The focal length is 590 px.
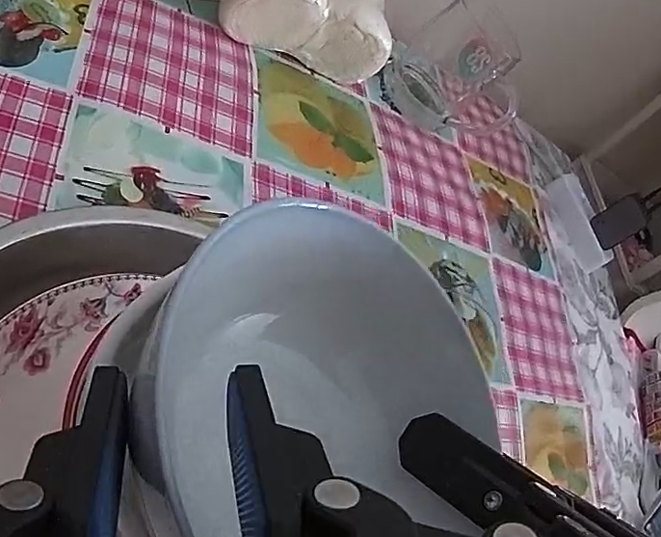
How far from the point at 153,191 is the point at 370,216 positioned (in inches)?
6.84

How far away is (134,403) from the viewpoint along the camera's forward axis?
0.342 ft

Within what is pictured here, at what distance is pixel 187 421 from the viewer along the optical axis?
0.134 meters

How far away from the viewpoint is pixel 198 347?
0.464 feet

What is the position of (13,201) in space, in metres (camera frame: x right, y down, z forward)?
(-0.158, -0.033, 0.264)

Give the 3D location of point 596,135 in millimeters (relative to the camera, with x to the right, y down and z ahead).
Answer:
(426, -192, 842)

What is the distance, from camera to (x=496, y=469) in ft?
0.497

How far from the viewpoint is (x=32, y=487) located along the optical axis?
0.246 ft

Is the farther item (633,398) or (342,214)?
(633,398)

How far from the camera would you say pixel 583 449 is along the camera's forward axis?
50.3 cm

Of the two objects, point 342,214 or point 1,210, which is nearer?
point 342,214

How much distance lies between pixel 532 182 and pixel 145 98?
0.475 m

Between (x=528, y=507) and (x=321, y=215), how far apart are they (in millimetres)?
93

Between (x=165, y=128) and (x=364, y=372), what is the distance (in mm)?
237

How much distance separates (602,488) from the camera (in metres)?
0.504

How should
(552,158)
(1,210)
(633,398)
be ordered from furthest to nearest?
(552,158) → (633,398) → (1,210)

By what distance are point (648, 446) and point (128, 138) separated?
65.9cm

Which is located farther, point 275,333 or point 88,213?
point 88,213

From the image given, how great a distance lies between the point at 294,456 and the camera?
0.095m

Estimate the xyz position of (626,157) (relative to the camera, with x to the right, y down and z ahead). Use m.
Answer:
(0.482, -0.161, 0.847)

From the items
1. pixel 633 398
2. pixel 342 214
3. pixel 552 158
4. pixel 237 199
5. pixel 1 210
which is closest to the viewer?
pixel 342 214

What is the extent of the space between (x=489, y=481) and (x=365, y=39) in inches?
14.98

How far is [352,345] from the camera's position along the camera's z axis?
0.575 feet
